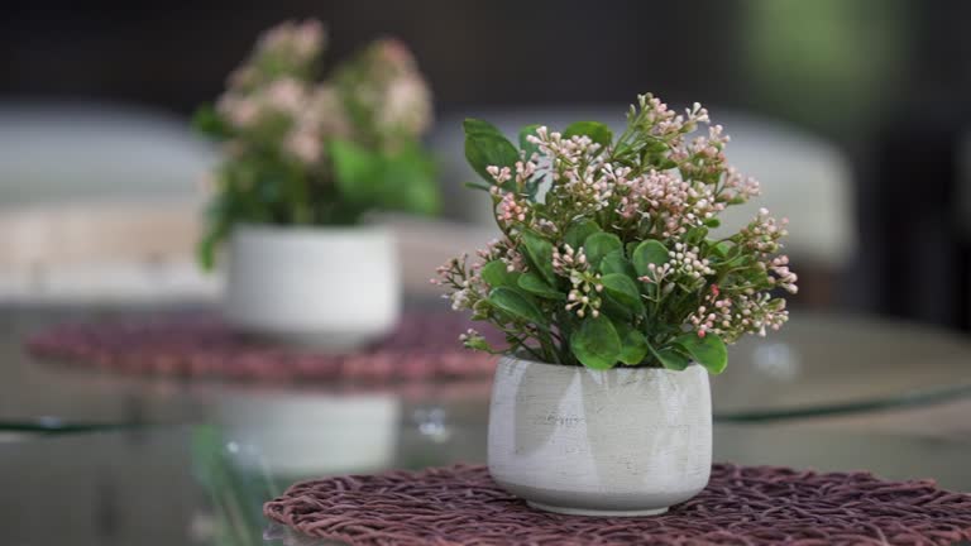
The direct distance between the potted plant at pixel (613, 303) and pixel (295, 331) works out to 73 centimetres.
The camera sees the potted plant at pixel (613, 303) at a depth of 122 centimetres.
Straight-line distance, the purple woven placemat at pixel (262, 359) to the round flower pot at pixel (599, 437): 68 centimetres.
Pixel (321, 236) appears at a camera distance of 192 centimetres.
